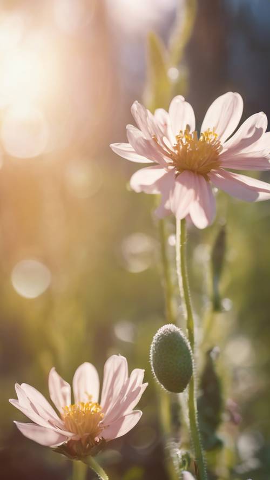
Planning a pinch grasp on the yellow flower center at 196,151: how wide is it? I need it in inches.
0.7 inches.
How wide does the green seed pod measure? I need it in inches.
0.5 inches.
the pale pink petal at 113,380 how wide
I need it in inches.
0.3 inches.
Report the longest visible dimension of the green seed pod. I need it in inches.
0.8 inches.
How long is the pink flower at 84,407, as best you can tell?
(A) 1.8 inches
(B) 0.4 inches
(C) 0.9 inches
A
